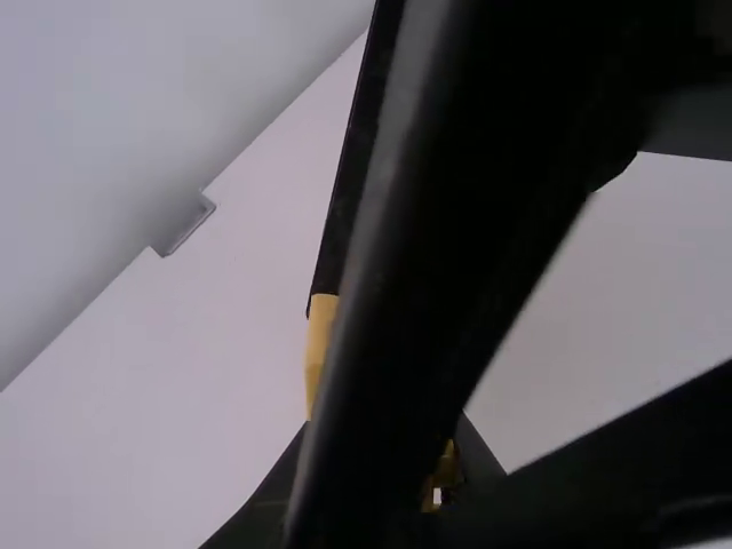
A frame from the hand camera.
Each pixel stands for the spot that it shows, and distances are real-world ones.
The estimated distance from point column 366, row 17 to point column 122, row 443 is 471 mm.
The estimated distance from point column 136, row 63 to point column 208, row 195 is 118 mm.
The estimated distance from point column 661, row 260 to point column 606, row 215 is 45 mm.
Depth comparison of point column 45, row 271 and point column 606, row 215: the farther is point column 45, row 271.
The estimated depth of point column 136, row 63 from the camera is 352 mm.
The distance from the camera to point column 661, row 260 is 273 mm.
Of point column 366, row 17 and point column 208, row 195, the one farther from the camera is point column 366, row 17.
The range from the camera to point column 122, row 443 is 317 mm.
